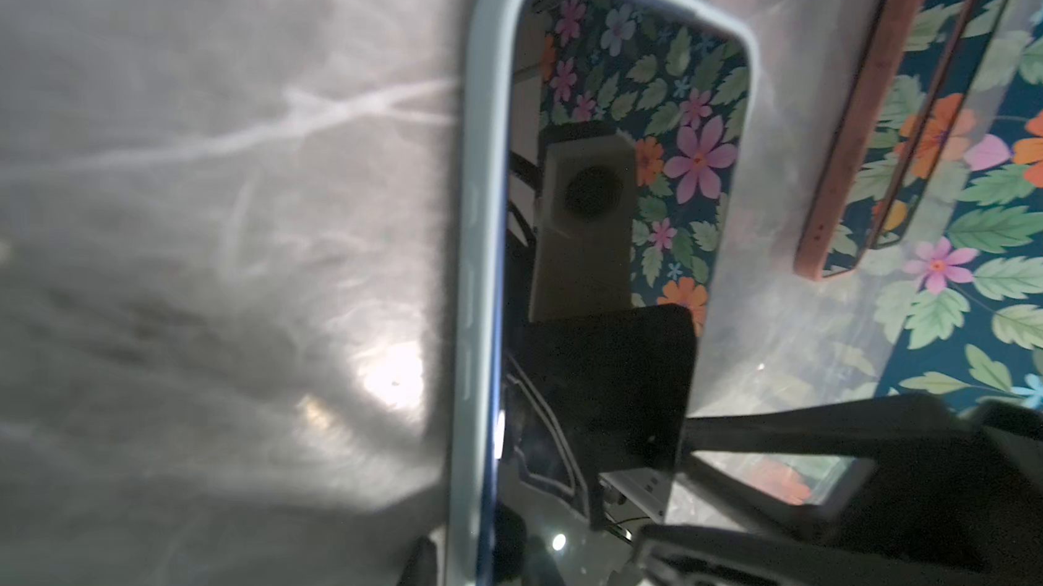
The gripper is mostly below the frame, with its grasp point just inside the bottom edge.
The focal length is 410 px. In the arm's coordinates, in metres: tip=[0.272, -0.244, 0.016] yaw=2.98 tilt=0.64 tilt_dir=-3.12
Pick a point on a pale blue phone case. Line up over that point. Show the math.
Pale blue phone case: pixel (484, 208)
Spot straight below the gripper: (476, 565)
Gap right in the image: about 0.002 m
Gap up in the image: about 0.073 m
Image right, in the arm's axes = (cos(yaw), sin(yaw)) = (cos(2.98), sin(2.98)) = (-0.987, 0.161)
Image up, in the arm's axes = (-sin(yaw), cos(yaw)) = (-0.161, -0.987)
Move = gap right * image right + gap up * image up = 0.002 * (-0.987, 0.161) + 0.073 * (-0.161, -0.987) = (-0.014, -0.072) m
Target = tip + move = (0.272, -0.244) + (-0.014, -0.072) = (0.258, -0.316) m
Length of the move = sqrt((-0.014)^2 + (-0.072)^2) = 0.073 m
Lined up before the move (within 0.02 m)? 0.073 >= 0.02, so no
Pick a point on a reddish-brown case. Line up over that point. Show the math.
Reddish-brown case: pixel (836, 157)
Spot straight below the gripper: (476, 565)
Gap right in the image: about 0.187 m
Gap up in the image: about 0.082 m
Image right, in the arm's axes = (cos(yaw), sin(yaw)) = (cos(2.98), sin(2.98)) = (-0.987, 0.161)
Image up, in the arm's axes = (-sin(yaw), cos(yaw)) = (-0.161, -0.987)
Move = gap right * image right + gap up * image up = 0.187 * (-0.987, 0.161) + 0.082 * (-0.161, -0.987) = (-0.198, -0.051) m
Target = tip + move = (0.272, -0.244) + (-0.198, -0.051) = (0.074, -0.295) m
Length of the move = sqrt((-0.198)^2 + (-0.051)^2) = 0.204 m
Lined up before the move (within 0.02 m)? 0.204 >= 0.02, so no
